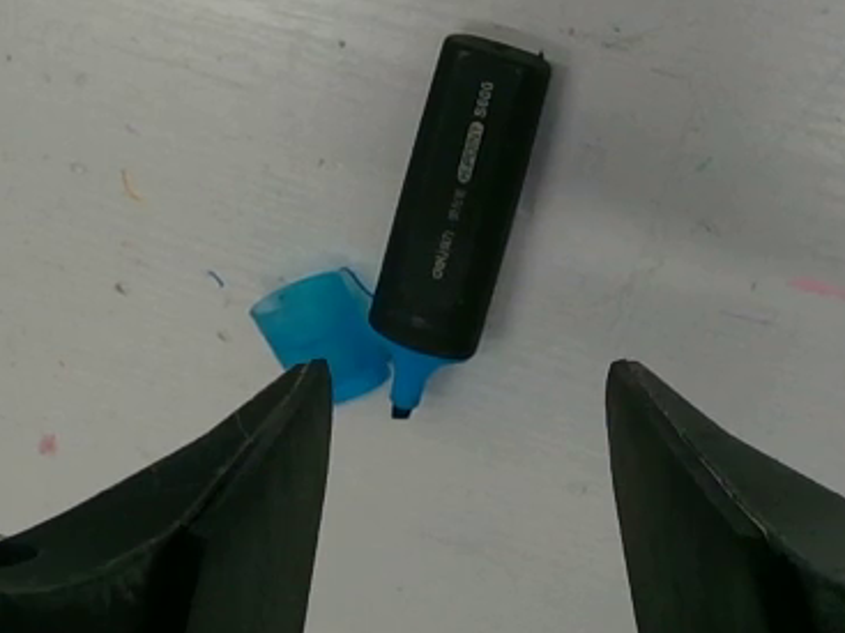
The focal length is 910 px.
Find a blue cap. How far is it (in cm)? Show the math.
Pixel: (314, 318)
Edges: (299, 281), (356, 397)
Span in the image = √((356 - 299)² + (397 - 281)²) = 129 px
True span ≈ 3.3 cm
Depth = focal length × true span / span in the image = 910 × 3.3 / 129 = 23.3 cm
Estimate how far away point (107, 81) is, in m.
0.227
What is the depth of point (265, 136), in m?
0.222
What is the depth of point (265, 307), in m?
0.230
